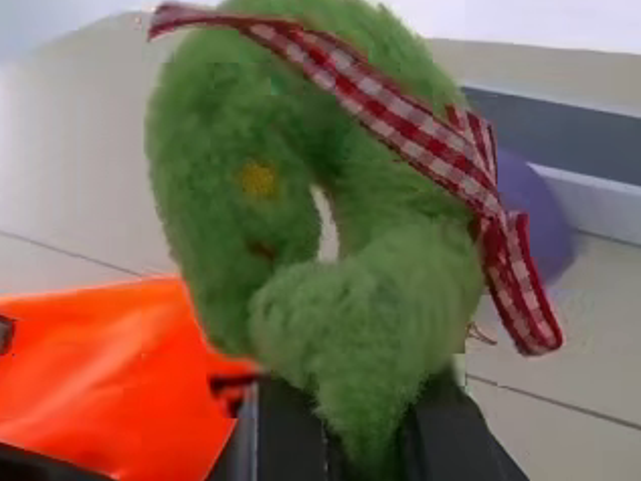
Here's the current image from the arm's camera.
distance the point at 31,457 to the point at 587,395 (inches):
8.0
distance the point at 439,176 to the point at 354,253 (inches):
0.5
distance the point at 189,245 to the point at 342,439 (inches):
1.4
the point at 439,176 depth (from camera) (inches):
3.7
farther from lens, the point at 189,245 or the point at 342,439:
point at 189,245
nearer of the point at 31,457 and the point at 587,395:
point at 31,457
